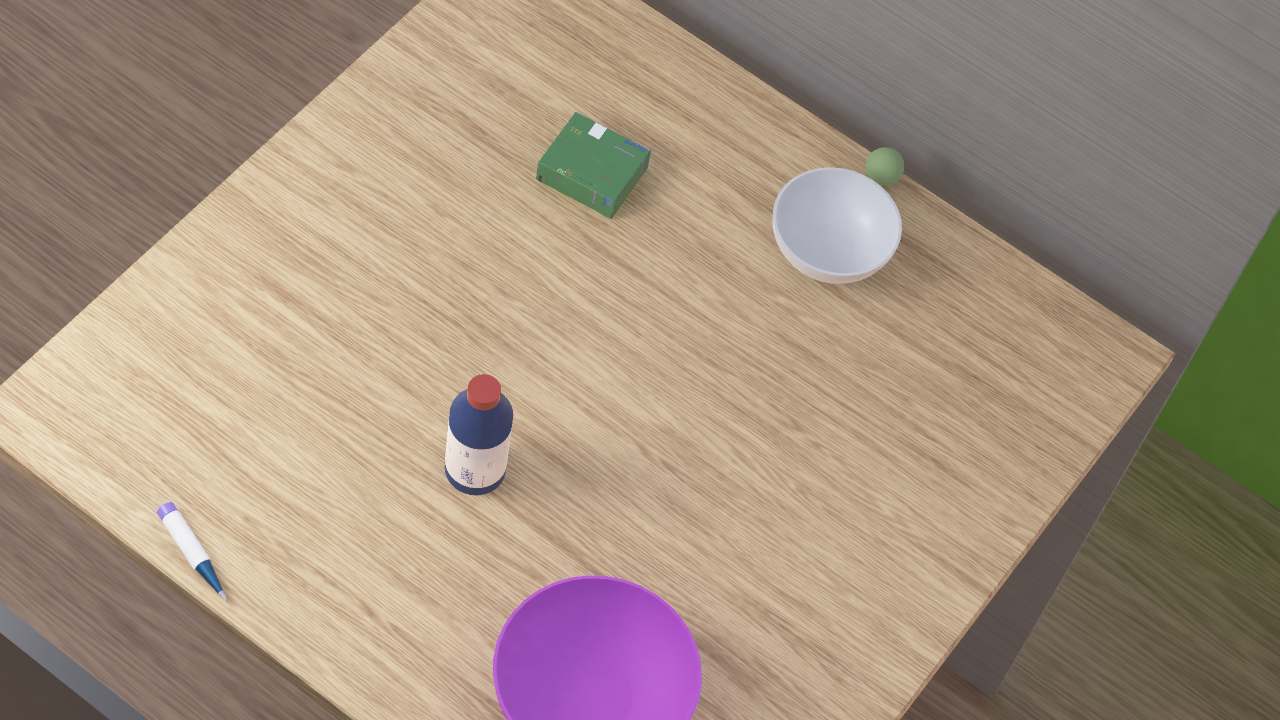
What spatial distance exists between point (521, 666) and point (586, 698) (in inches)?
2.58

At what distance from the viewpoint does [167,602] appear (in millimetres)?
3271

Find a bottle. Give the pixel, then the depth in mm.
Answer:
(478, 437), 2243 mm

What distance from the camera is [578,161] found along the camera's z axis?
250.6 centimetres

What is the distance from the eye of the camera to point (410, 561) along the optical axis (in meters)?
2.291

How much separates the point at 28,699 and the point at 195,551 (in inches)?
7.69

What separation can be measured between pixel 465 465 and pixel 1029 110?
67.3 cm

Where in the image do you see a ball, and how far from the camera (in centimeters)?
(885, 166), 254.0 centimeters

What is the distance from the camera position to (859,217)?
2.532 m

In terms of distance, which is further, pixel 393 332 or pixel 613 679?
pixel 393 332

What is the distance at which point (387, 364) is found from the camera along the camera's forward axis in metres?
2.396

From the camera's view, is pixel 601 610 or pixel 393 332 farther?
pixel 393 332

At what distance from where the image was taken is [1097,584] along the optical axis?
11.284ft

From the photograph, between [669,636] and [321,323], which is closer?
[669,636]

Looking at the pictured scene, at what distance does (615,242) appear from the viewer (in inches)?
98.36

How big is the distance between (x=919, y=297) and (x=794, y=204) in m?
0.158

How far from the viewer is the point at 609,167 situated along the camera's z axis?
8.223 feet

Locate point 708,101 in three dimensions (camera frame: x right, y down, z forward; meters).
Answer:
(0.072, -0.271, 2.603)

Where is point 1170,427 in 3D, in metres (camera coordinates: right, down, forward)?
(0.759, 0.097, 3.557)
